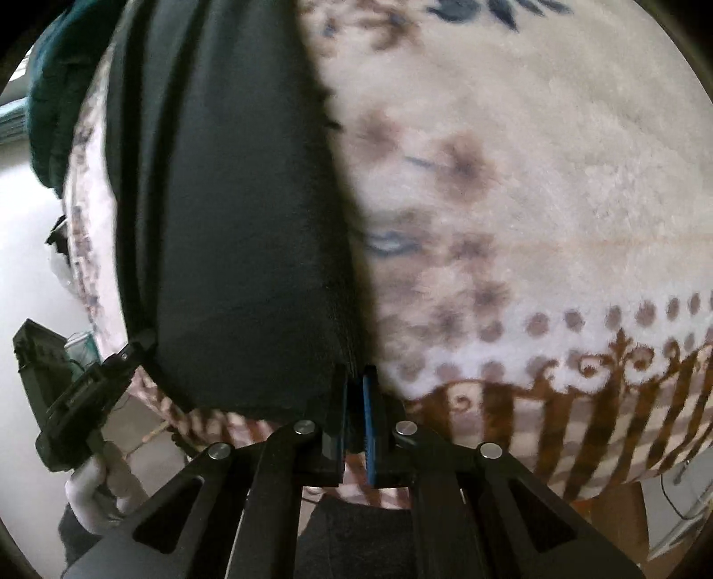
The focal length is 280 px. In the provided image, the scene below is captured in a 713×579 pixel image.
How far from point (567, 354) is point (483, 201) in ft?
0.288

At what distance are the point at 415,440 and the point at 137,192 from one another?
0.957 feet

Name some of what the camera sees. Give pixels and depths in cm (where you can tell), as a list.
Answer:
- blanket (534, 177): 8.9 cm
- teal cloth (58, 98)

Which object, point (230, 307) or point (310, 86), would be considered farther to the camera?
point (230, 307)

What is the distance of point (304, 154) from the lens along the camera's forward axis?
0.119 metres

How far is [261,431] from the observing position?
21.0 cm

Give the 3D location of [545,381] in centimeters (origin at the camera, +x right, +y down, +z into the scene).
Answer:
(10.1, 4.1, 11.5)

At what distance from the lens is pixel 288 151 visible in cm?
12.1

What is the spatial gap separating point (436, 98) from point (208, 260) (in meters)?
0.167

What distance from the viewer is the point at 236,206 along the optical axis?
0.474ft

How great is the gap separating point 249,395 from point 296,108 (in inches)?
7.83

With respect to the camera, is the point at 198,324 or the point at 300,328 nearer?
the point at 300,328

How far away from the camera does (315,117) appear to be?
0.361ft

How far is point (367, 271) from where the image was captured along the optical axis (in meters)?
0.128

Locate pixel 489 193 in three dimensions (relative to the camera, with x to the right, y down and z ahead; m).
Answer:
(0.057, -0.046, 0.098)

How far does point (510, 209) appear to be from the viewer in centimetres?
9.6

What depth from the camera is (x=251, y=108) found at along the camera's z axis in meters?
0.120
